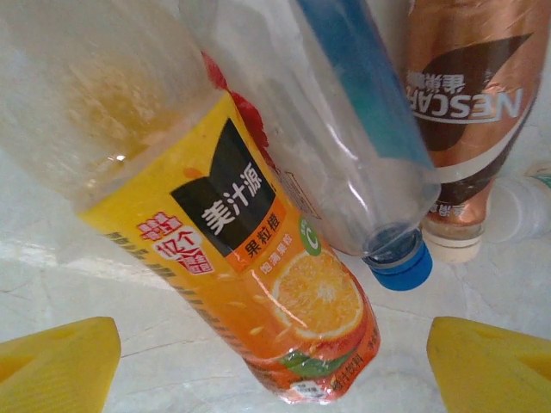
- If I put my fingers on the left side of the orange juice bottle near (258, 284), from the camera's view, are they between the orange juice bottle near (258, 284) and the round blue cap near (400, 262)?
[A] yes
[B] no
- [B]
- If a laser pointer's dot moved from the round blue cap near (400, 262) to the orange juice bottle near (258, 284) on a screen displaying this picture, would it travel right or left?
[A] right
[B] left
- [B]
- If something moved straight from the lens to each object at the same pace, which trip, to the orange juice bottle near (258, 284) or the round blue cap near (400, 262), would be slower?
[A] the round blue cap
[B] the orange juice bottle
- [A]
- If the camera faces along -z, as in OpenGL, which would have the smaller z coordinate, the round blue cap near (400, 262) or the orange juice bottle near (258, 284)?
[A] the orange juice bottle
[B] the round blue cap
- [B]
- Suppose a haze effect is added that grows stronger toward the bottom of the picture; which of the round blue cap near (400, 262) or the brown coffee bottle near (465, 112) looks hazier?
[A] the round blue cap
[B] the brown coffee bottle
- [A]
